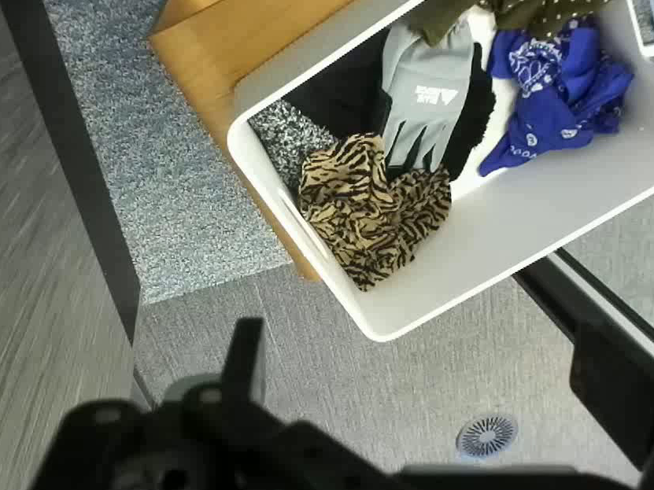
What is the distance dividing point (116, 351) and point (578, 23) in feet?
3.283

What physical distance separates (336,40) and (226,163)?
0.913 meters

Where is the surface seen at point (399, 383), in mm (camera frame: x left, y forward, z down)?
(-232, 1853, 446)

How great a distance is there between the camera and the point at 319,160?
0.614 metres

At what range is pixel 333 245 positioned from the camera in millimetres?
663

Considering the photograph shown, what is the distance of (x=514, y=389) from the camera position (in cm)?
196.8

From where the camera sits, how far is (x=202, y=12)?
58.7 cm

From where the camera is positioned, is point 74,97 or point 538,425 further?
point 538,425

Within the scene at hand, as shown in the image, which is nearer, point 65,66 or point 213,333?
point 65,66

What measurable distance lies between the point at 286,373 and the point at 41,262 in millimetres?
1003

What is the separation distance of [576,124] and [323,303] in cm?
108.5

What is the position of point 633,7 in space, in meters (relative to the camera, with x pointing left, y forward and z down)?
(-0.289, 0.558, -0.224)

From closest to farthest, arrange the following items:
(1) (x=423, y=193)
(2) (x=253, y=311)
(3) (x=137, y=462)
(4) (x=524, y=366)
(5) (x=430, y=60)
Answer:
1. (3) (x=137, y=462)
2. (5) (x=430, y=60)
3. (1) (x=423, y=193)
4. (2) (x=253, y=311)
5. (4) (x=524, y=366)

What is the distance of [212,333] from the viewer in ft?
5.336

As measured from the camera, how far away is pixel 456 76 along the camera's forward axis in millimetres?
600

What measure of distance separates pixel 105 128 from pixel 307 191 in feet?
2.750

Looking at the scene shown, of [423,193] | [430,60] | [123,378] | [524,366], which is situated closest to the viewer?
[430,60]

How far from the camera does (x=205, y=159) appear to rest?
1.364m

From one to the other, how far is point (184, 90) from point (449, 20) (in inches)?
11.13

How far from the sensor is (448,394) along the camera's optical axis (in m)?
1.920

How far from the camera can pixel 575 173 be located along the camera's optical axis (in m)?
0.653

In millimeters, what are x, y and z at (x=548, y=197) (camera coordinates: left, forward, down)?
(-246, 652, -53)
